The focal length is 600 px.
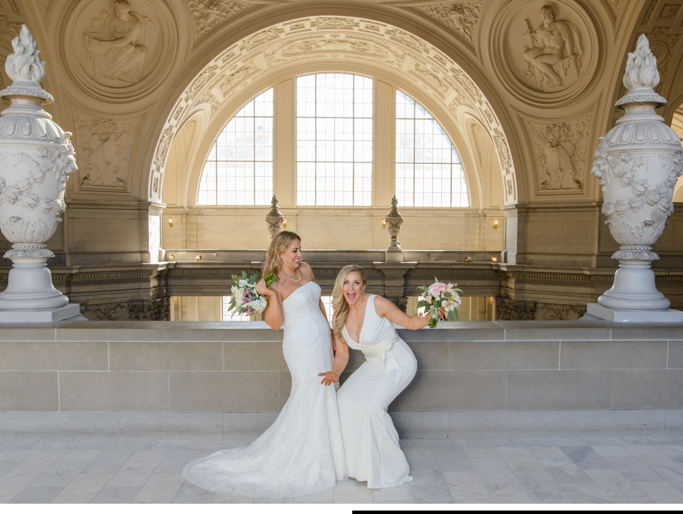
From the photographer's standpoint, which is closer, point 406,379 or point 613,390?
point 406,379

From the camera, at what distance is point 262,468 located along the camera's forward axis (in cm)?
450

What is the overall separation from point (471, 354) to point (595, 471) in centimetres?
142

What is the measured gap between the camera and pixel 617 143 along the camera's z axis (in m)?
6.06

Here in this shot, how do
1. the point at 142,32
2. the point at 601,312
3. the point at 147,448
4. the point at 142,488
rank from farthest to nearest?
the point at 142,32, the point at 601,312, the point at 147,448, the point at 142,488

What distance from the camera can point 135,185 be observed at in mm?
15929

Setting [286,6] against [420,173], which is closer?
[286,6]

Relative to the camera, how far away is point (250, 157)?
23.6m

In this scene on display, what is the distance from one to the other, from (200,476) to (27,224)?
124 inches

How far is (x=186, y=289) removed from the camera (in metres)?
17.8

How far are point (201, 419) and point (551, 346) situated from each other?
11.0 ft

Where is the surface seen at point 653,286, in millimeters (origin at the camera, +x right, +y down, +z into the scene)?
(3282, 309, 6407)

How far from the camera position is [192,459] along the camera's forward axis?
5.02 metres

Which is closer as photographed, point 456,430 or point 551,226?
point 456,430

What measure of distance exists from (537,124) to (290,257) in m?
13.3

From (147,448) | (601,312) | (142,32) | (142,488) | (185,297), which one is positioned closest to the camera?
(142,488)

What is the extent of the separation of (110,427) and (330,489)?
238 centimetres

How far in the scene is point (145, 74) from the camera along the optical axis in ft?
51.7

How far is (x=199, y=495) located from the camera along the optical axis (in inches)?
168

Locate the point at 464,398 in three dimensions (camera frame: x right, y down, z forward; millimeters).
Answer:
(1158, 1330, 5665)

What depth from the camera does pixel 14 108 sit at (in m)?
5.94

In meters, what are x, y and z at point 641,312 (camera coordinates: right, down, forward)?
(3.04, 0.57, 6.17)

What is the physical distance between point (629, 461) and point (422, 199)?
19567mm
